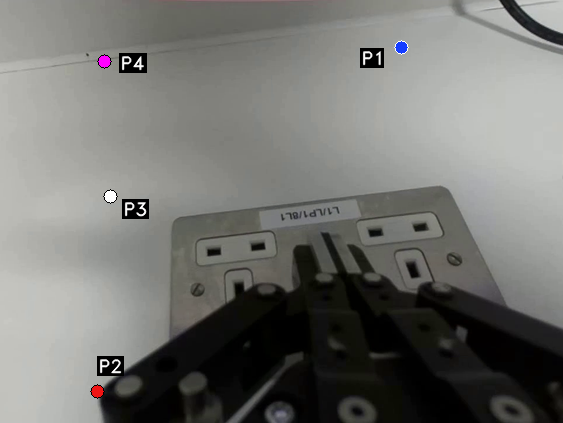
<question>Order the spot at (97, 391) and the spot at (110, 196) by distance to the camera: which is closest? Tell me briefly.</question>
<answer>the spot at (97, 391)</answer>
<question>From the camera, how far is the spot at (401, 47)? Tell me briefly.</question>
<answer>Looks like 29.2 cm.</answer>
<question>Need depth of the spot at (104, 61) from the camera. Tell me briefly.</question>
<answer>It's 29.5 cm away.</answer>
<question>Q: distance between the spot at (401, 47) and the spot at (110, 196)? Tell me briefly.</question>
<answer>They're about 22.2 cm apart.</answer>
